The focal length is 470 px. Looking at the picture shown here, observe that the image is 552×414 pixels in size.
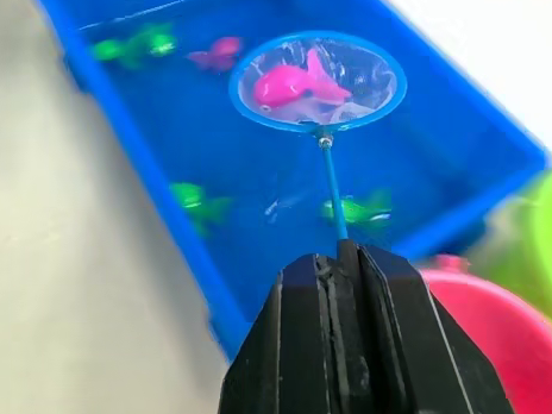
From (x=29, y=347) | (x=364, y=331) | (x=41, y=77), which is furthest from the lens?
(x=41, y=77)

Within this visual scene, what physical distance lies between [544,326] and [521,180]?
91 millimetres

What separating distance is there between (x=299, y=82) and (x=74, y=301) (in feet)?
0.559

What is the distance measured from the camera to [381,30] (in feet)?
1.007

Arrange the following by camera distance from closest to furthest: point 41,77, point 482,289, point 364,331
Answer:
point 364,331, point 482,289, point 41,77

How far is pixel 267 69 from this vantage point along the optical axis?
0.216m

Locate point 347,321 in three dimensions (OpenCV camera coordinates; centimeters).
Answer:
(1.1, 1.7, 6.7)

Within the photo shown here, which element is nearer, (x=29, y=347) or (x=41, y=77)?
(x=29, y=347)

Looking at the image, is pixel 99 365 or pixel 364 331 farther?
pixel 99 365

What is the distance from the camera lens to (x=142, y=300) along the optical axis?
0.863ft

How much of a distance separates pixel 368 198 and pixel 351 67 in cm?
9.4

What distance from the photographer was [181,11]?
36.6 centimetres

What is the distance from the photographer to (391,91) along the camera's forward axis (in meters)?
0.202

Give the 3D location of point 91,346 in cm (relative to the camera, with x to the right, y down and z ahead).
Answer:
(-9.7, 7.3, 25.0)

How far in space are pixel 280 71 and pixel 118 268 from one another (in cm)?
14.5

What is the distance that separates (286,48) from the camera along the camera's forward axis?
218mm

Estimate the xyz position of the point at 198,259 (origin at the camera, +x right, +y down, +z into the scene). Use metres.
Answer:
(-0.033, 0.023, 0.204)

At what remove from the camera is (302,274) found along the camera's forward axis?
0.252ft

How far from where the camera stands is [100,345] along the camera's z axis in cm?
25.0

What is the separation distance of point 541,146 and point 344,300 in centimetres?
22.1

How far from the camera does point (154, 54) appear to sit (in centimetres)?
34.3

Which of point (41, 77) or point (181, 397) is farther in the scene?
point (41, 77)

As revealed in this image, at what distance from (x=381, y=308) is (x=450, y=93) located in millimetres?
240
